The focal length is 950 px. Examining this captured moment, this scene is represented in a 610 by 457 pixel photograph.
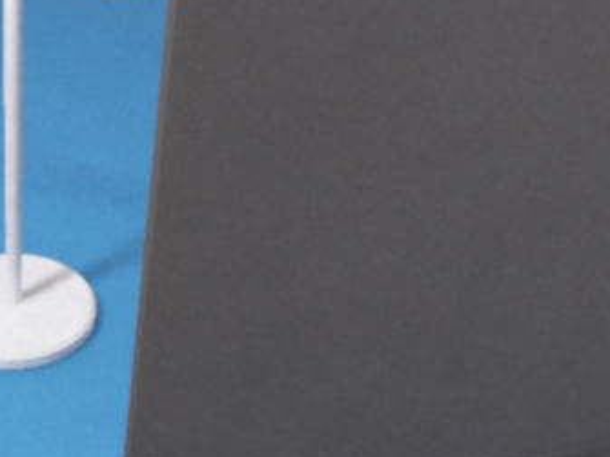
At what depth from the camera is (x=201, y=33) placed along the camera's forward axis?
27.9 cm

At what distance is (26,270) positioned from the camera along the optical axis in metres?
0.68

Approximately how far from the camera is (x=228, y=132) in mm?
303

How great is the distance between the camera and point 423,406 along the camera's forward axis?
17.22 inches

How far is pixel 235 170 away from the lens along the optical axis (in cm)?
31.3

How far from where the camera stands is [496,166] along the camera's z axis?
361 millimetres

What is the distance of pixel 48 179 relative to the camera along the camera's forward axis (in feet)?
2.64

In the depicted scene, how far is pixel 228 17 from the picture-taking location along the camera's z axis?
27.8cm

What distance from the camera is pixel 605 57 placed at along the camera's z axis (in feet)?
1.15
